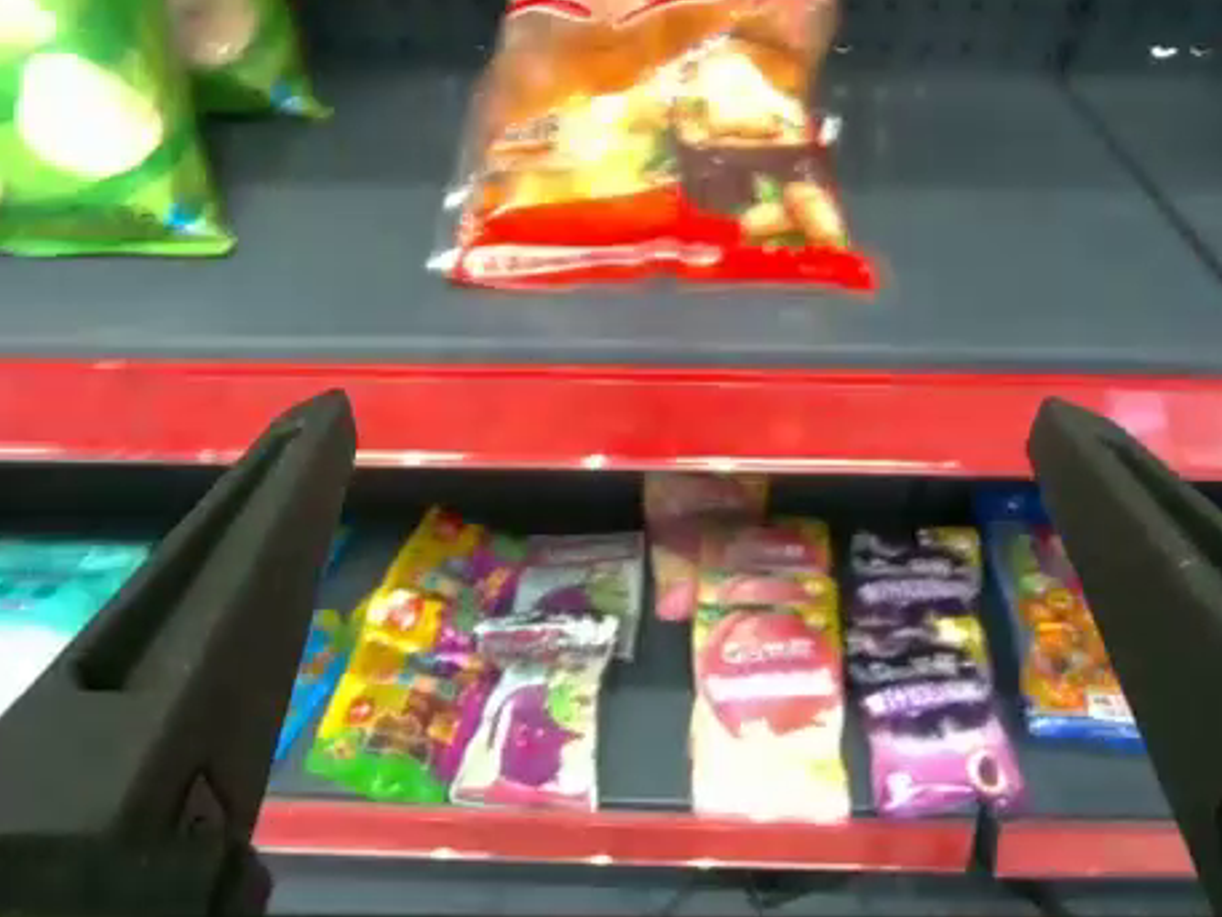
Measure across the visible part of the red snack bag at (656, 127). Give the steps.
True size ≈ 14.9 cm
Opposite edges: (470, 126), (823, 129)
Size in the image = √((823 − 470)² + (129 − 126)²) = 353 px
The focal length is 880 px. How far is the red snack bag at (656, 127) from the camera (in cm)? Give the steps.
Depth = focal length × true size / size in the image = 880 × 14.9 / 353 = 37.1 cm
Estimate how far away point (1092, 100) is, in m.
0.50
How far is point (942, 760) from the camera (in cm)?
63.3
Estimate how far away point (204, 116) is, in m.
0.49
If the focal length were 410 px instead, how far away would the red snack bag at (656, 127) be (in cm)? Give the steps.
Depth = focal length × true size / size in the image = 410 × 14.9 / 353 = 17.3 cm
